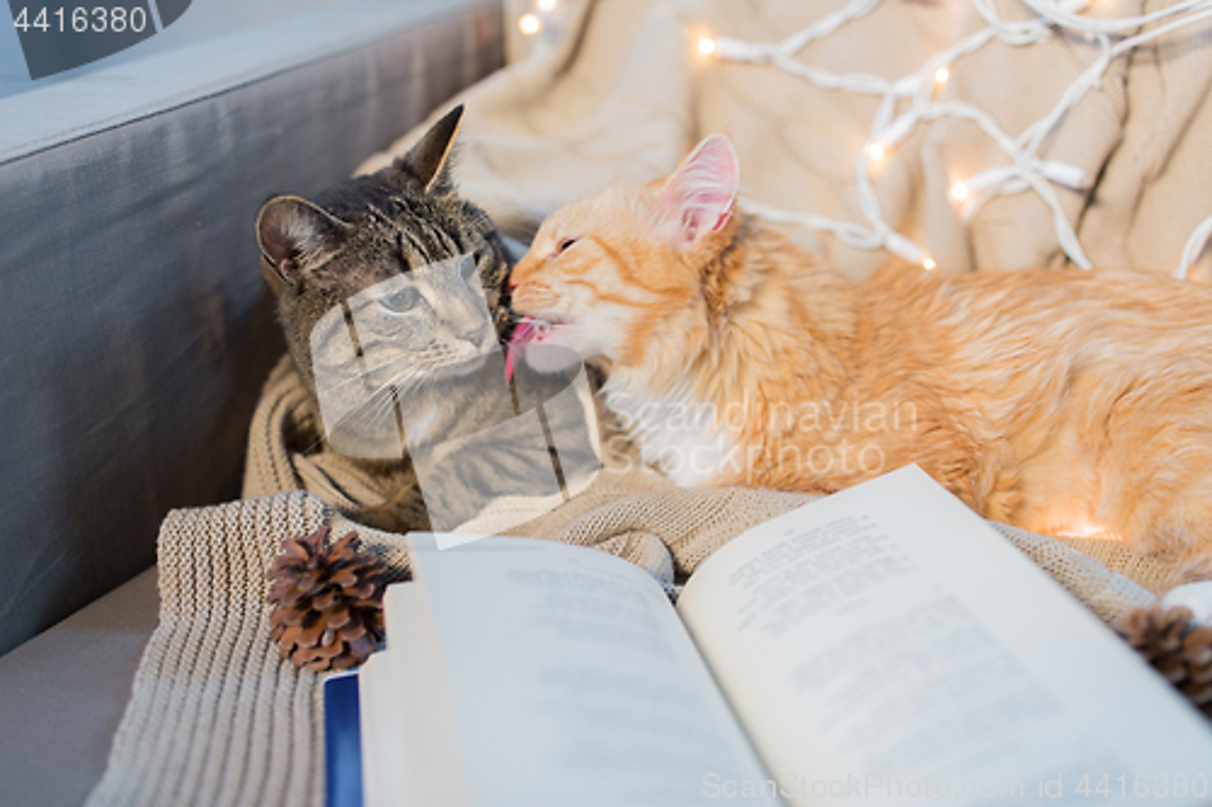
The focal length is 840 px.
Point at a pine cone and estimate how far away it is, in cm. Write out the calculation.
Pixel: (326, 602)
Opposite edges: (323, 527), (330, 667)
Span in pixels = sqrt((330 - 323)**2 + (667 - 527)**2) = 140 px
True span ~ 5.8 cm
Distance = focal length * true span / span in pixels = 840 * 5.8 / 140 = 34.8 cm
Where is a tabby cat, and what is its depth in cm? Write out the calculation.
Pixel: (389, 311)
Opposite edges: (384, 170), (398, 529)
Span in pixels = sqrt((398 - 384)**2 + (529 - 170)**2) = 359 px
True span ~ 18.6 cm
Distance = focal length * true span / span in pixels = 840 * 18.6 / 359 = 43.5 cm
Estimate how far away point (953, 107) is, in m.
0.54
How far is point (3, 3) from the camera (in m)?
0.48
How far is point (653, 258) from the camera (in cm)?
42.6
